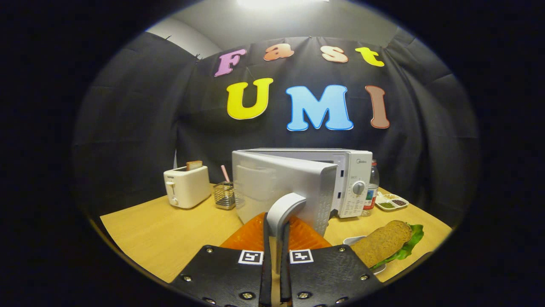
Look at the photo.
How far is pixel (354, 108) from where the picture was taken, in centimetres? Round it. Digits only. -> 61
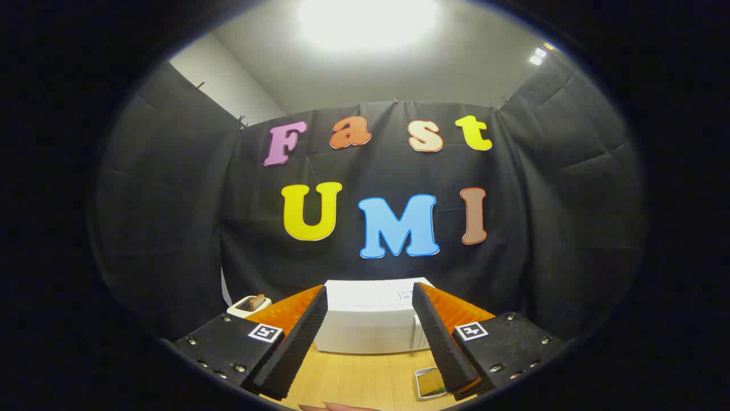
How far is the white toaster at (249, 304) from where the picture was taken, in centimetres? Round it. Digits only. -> 51
